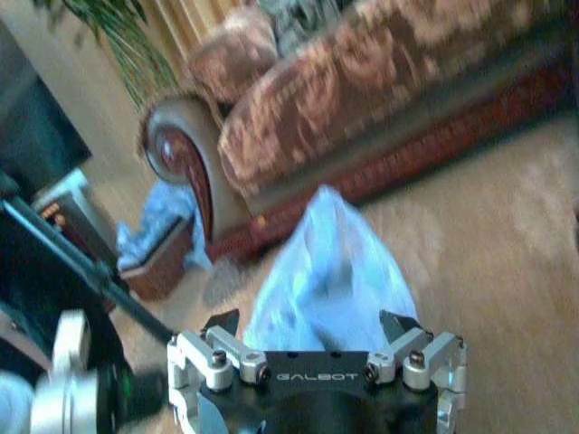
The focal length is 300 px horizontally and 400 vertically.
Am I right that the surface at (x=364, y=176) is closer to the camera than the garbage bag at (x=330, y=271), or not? no
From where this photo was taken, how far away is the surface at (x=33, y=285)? 80.5 centimetres, roughly.
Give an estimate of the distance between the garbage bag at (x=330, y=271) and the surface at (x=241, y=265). It's about 92.7 centimetres.
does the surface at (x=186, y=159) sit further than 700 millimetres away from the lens yes
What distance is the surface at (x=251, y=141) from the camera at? Depth: 93.5 centimetres.
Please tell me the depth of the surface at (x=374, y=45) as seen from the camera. The camera is 74.1 centimetres from the surface at (x=374, y=45).
